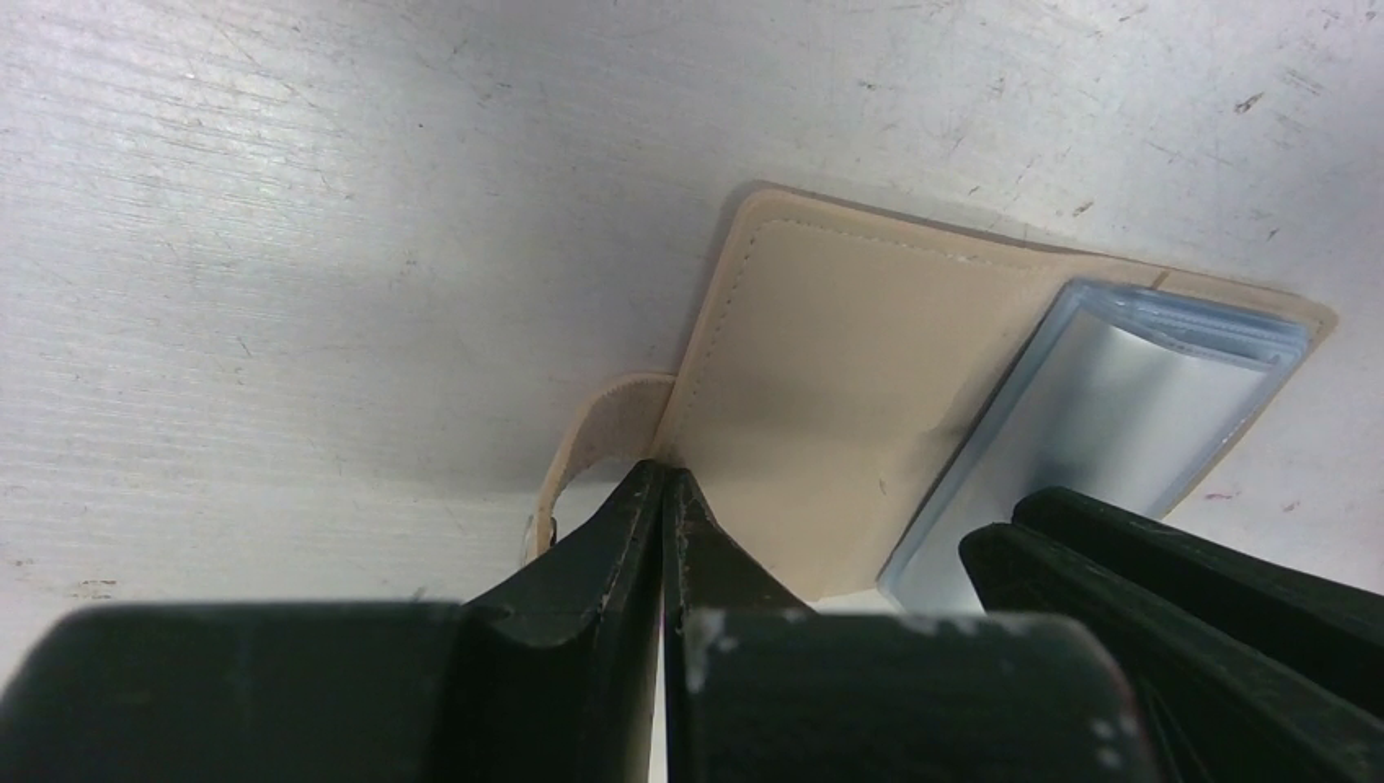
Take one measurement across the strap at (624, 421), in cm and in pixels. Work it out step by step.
True size ≈ 4.0 cm
Opposite edges: (535, 503), (674, 377)
Apparent size = √((674 - 535)² + (503 - 377)²) = 188 px
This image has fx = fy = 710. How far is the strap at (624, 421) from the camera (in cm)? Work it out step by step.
Depth = focal length × true size / apparent size = 710 × 4.0 / 188 = 15.1 cm
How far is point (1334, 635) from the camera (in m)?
0.111
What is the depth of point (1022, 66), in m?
0.116
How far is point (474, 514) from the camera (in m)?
0.149
